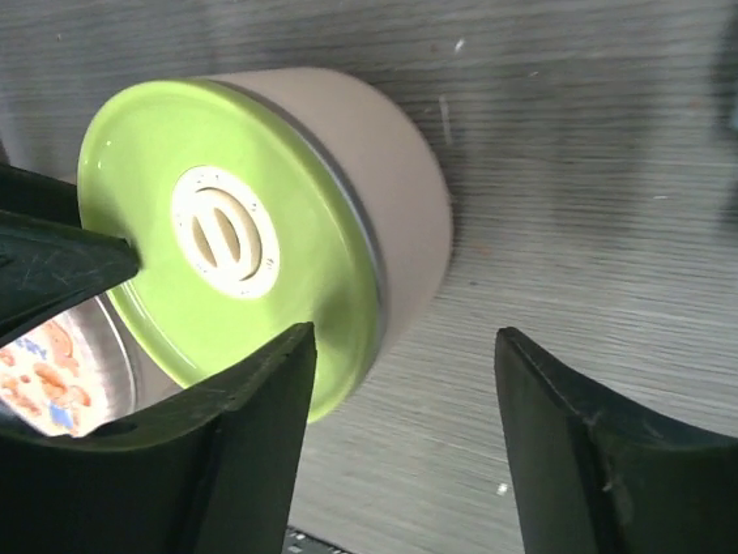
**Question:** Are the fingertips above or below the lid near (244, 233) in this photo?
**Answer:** below

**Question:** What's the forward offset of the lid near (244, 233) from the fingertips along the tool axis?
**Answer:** ~0.023 m

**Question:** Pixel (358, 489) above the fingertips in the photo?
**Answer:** no

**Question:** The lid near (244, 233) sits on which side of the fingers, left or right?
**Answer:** left

